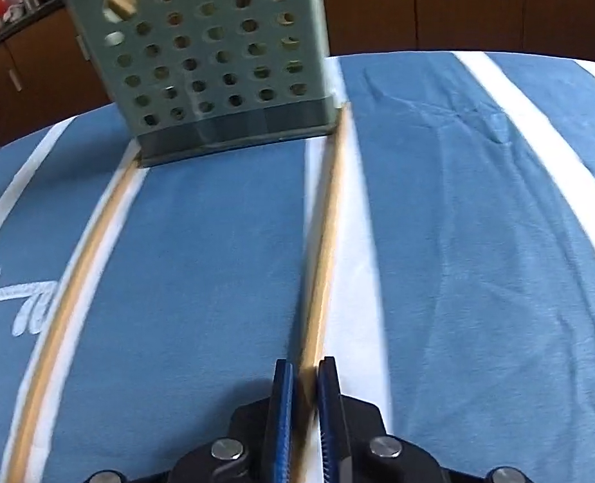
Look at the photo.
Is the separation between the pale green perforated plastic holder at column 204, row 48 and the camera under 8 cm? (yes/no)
no
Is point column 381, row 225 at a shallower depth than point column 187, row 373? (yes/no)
no
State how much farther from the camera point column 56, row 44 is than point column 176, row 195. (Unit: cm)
about 95.0 cm
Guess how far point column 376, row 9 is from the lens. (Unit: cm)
about 115.5 cm
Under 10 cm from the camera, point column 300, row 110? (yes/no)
no
